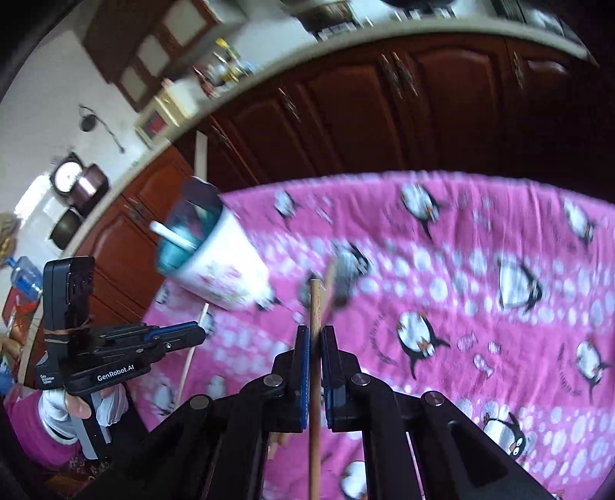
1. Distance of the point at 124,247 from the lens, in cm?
90.2
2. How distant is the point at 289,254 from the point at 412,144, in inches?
28.1
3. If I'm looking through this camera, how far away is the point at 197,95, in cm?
108.7
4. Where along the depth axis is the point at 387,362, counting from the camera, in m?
0.190
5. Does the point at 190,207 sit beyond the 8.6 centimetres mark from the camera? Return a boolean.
true
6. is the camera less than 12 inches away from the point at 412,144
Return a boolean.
false
